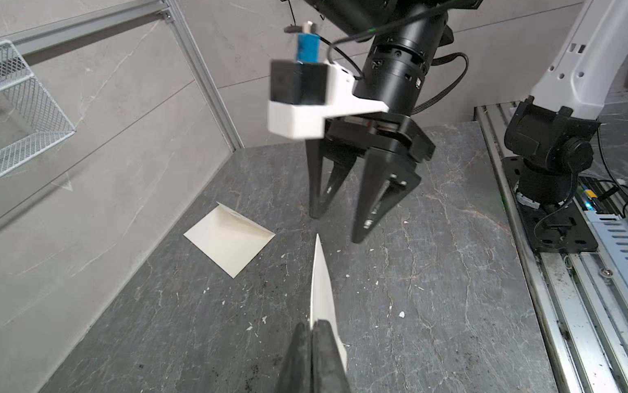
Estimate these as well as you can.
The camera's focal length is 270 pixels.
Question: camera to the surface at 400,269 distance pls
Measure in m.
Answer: approx. 0.422 m

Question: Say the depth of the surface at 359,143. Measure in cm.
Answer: approx. 21.9 cm

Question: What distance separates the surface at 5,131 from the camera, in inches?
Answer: approx. 17.3 in

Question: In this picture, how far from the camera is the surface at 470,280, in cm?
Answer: approx. 38.0 cm

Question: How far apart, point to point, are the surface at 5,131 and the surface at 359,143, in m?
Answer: approx. 0.587 m

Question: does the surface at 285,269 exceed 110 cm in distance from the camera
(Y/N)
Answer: N

